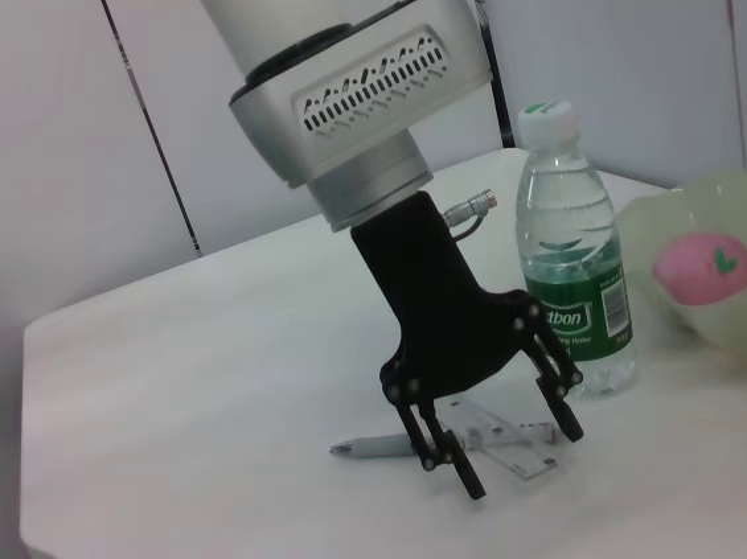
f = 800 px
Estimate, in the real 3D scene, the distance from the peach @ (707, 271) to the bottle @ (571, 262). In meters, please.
0.108 m

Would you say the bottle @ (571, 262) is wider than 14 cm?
nope

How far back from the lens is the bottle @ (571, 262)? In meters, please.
0.456 m

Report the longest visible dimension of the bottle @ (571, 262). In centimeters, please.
18.2 cm

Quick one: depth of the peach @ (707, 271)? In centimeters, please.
50.8 cm

